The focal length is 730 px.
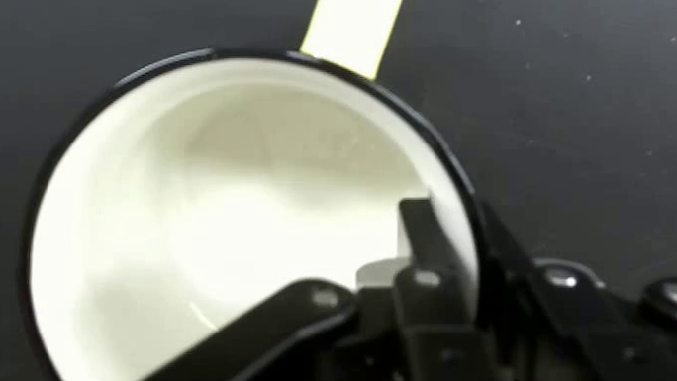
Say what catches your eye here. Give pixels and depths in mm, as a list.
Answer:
- cup (221, 205): 200 mm

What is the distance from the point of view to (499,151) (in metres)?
0.236

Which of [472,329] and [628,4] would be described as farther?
[628,4]

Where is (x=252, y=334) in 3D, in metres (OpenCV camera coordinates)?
(-0.013, 0.022, 0.110)

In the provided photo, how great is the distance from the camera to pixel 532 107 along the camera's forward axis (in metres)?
0.233

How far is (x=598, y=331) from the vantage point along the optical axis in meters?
0.106

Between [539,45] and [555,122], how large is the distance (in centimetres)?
2.5

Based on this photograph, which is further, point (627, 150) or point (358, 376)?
point (627, 150)

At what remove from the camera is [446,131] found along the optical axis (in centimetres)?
23.5

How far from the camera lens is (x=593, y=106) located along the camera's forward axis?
0.764 ft

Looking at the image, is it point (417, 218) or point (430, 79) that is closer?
point (417, 218)

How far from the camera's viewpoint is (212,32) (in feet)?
0.746

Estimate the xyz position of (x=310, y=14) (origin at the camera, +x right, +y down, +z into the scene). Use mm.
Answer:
(-9, -55, 226)

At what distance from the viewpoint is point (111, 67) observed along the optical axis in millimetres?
230

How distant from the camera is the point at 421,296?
0.403ft

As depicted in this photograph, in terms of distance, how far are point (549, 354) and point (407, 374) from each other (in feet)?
0.095

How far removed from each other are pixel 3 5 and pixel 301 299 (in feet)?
0.538
